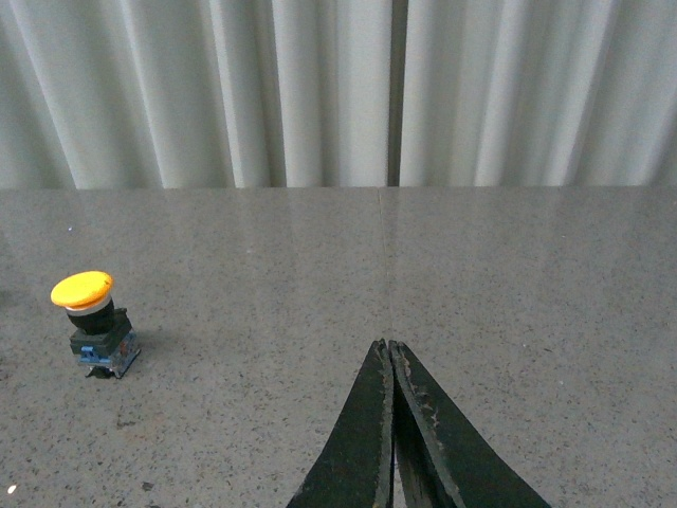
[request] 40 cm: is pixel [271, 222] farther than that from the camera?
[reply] Yes
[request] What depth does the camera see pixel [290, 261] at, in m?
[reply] Roughly 0.461 m
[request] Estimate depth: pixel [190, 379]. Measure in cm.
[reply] Roughly 31.8 cm
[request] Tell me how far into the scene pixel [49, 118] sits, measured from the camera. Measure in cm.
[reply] Roughly 63.9 cm
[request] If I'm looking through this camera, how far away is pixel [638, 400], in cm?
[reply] Roughly 29.7 cm
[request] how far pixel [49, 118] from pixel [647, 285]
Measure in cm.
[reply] Roughly 82.3 cm
